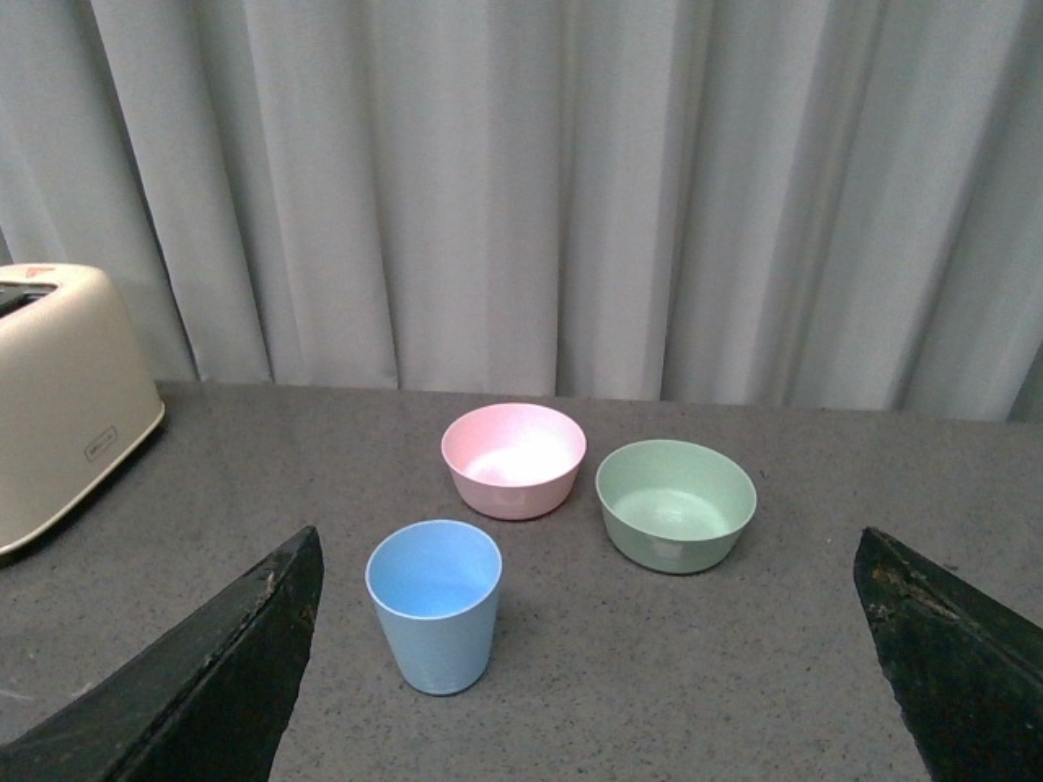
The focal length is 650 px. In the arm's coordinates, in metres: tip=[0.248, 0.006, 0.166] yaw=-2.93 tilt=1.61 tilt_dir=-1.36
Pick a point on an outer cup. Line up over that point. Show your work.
Outer cup: pixel (432, 574)
Where the gripper would land: below the image
Error right in the image ≈ -0.073 m
Error up in the image ≈ 0.233 m
Image right, in the arm's axes = (cos(yaw), sin(yaw)) = (cos(-2.93), sin(-2.93)) = (-0.978, -0.210)
Image up, in the arm's axes = (-sin(yaw), cos(yaw)) = (0.210, -0.978)
Move = error right × image right + error up × image up = -0.073 × (-0.978, -0.210) + 0.233 × (0.210, -0.978) = (0.120, -0.213) m
Target = tip + move = (0.248, 0.006) + (0.120, -0.213) = (0.368, -0.207) m
Length of the move = √(0.120² + (-0.213)²) = 0.244 m
Lined up before moving (within 0.02 m)? 0.244 ≥ 0.02, so no
